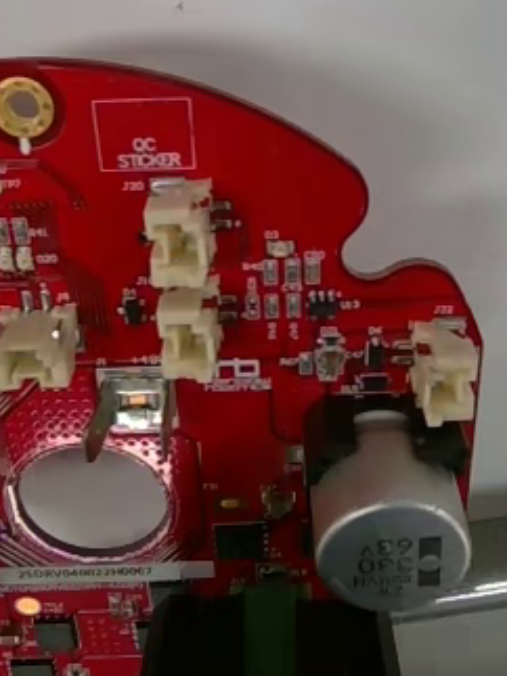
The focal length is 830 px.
What is the true 3D distance from the spot at (28, 392) to the spot at (84, 578), in inches?
1.2 inches
the depth at the spot at (210, 446), in inches?
4.2 inches
What depth does the camera see the spot at (84, 578) at, in inches?
4.6 inches
